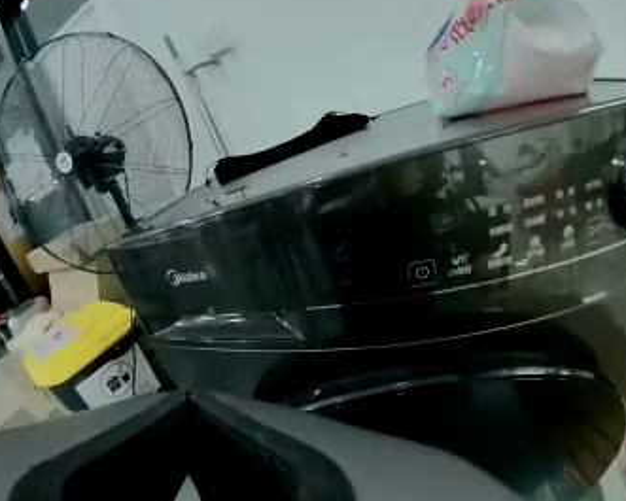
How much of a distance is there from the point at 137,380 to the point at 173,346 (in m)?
0.65

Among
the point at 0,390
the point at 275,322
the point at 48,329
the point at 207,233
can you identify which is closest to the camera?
the point at 207,233

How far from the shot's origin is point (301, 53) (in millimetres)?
779

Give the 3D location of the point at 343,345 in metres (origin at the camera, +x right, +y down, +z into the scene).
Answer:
(0.027, 0.077, 0.242)

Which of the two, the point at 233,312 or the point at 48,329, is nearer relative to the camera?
the point at 233,312

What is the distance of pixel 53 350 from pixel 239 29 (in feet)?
3.81

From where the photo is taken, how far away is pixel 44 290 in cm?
189.7

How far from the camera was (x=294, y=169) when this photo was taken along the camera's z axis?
275 mm

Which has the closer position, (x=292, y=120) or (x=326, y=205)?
(x=326, y=205)

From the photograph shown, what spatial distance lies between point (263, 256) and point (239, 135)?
2.600ft

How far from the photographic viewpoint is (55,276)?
3.556 feet

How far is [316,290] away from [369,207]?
0.241 ft

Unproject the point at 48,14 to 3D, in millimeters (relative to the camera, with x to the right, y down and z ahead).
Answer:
(-1405, -1508, 906)

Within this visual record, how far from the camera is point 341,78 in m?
0.81

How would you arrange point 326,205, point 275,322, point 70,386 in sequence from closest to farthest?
1. point 326,205
2. point 275,322
3. point 70,386

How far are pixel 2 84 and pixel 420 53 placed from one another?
2.41 meters

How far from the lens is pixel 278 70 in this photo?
80.1cm

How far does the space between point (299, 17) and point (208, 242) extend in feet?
2.78

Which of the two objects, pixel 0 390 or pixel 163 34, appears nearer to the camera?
pixel 163 34

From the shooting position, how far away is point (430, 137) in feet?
0.66

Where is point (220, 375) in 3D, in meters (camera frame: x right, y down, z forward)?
(-0.095, 0.142, 0.294)

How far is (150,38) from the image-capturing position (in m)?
0.73

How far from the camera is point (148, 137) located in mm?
914
